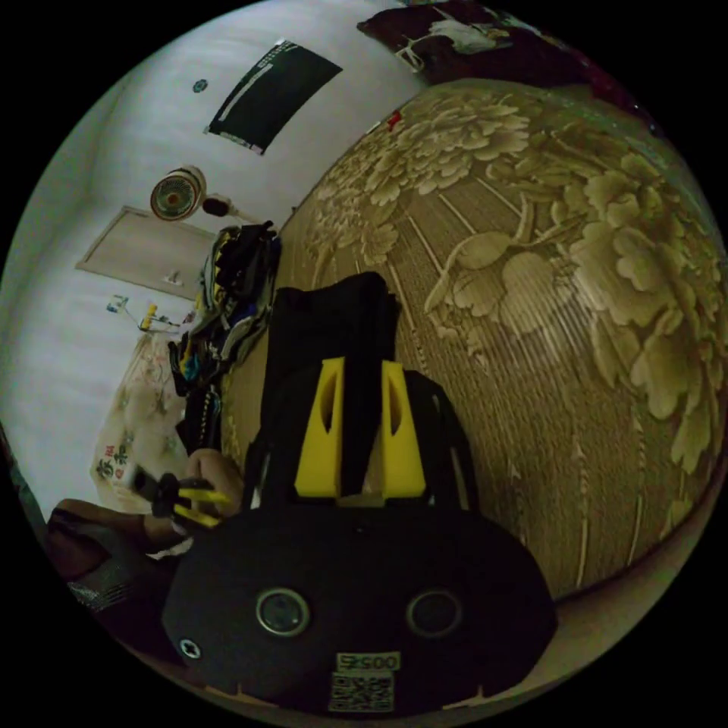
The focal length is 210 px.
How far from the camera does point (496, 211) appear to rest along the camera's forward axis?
0.529ft

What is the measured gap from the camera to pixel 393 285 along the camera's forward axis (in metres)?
0.247

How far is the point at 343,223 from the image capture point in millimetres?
370

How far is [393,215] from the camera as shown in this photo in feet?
0.880

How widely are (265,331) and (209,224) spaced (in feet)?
8.156

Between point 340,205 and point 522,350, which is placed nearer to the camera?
point 522,350

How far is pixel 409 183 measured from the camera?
0.840 ft

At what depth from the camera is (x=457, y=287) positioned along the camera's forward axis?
18.7 centimetres

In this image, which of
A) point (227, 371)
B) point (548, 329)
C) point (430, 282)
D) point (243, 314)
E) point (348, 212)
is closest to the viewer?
point (548, 329)

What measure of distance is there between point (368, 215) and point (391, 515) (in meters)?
0.403

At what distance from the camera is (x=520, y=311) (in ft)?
0.472

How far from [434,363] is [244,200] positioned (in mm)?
2726

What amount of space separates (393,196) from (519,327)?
0.960 ft

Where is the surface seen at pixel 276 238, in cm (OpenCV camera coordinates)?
(-31.2, -45.8, 62.8)

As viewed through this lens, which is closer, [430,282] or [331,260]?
[430,282]

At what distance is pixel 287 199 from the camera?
1.812 metres

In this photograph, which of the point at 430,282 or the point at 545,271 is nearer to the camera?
the point at 545,271

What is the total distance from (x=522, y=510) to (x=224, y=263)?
0.743 meters

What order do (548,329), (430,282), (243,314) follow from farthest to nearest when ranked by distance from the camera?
(243,314) → (430,282) → (548,329)

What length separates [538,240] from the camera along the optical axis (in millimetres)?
131

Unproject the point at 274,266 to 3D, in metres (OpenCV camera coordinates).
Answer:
(-0.292, -0.331, 0.607)

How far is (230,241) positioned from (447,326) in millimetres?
668

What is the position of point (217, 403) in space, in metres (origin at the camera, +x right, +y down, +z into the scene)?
(-0.700, 0.159, 0.858)
